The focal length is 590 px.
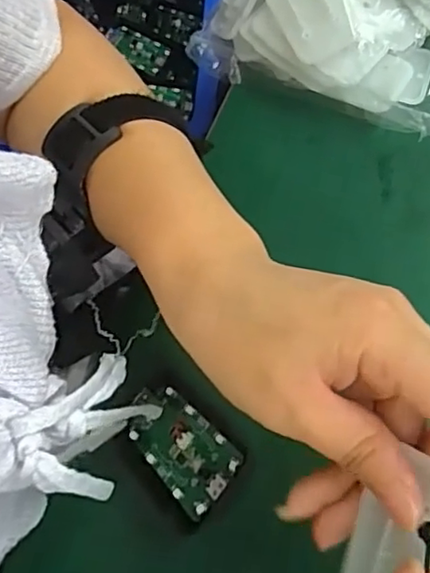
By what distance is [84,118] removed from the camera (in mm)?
280

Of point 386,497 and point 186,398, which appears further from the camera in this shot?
point 186,398

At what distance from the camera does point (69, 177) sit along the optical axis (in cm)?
28.0

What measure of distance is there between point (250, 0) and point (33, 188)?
202 mm

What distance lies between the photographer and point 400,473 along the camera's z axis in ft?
0.670

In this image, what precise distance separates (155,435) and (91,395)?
0.083 metres

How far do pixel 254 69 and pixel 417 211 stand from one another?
13.7 cm

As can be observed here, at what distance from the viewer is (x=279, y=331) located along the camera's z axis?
0.668 ft

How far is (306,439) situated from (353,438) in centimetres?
1.6

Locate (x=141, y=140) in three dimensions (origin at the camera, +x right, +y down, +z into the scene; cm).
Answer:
(-3.2, -6.8, 27.2)

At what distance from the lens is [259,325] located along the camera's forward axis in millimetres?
207

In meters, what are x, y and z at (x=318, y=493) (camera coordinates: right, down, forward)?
(0.040, 0.072, 0.232)

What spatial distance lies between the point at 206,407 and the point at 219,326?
0.333ft

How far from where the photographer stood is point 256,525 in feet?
1.028

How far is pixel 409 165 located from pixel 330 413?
17.6 centimetres

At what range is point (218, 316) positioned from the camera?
216 millimetres

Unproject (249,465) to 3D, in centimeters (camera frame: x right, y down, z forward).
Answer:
(2.0, 8.1, 31.2)

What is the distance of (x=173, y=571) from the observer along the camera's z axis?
0.323m

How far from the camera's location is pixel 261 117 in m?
0.364
